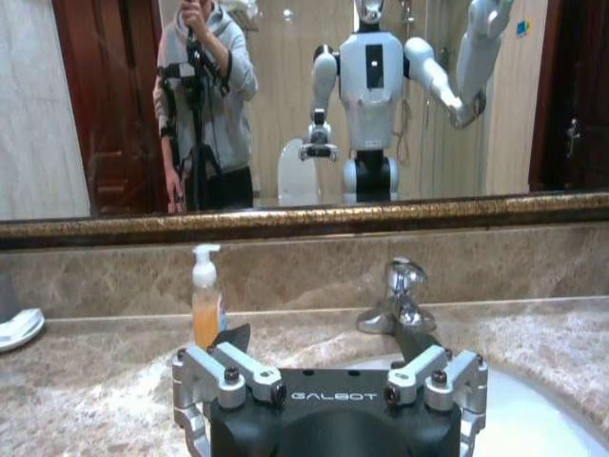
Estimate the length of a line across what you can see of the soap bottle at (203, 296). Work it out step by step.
True span ≈ 4.3 cm
Edges: (192, 297), (221, 295)
Apparent span = √((221 - 192)² + (297 - 295)²) = 29 px
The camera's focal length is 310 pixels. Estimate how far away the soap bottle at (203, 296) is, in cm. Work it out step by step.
Depth = focal length · true span / apparent span = 310 · 4.3 / 29 = 46.0 cm
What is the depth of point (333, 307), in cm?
59.9
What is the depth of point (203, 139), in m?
1.43
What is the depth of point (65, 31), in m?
0.97
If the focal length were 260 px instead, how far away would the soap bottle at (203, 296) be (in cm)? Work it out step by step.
Depth = focal length · true span / apparent span = 260 · 4.3 / 29 = 38.6 cm
